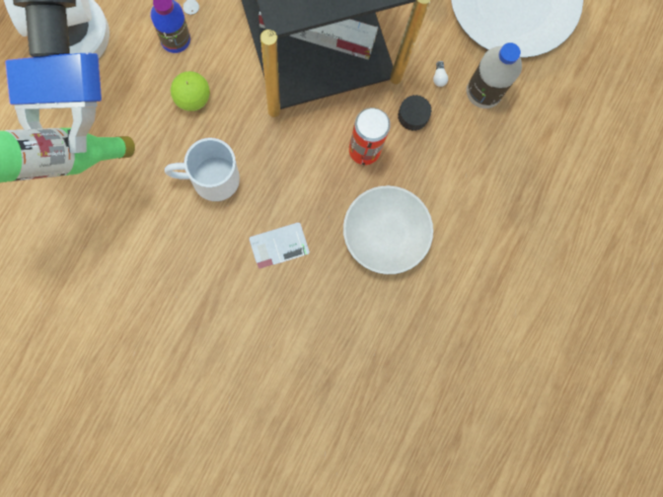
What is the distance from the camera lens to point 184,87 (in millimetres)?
1182

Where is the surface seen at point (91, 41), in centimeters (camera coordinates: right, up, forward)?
(-39.3, 33.8, 121.2)

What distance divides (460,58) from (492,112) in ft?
0.359

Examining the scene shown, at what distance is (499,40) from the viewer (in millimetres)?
1272

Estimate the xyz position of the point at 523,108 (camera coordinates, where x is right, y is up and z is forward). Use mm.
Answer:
(323, 235, 1266)

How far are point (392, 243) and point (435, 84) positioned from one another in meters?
0.281

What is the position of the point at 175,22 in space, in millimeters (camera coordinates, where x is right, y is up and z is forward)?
(-245, 354, 1161)

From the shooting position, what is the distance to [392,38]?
127.6 centimetres

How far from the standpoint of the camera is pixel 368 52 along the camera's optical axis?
1231 millimetres

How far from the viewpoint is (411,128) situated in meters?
1.240

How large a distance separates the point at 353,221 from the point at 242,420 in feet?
1.178

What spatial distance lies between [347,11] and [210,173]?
1.218 ft

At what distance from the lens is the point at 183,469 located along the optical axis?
3.736 ft

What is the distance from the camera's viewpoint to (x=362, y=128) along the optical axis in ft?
3.628

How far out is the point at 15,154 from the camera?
844 mm

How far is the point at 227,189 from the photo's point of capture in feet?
3.839

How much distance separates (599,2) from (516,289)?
20.80 inches
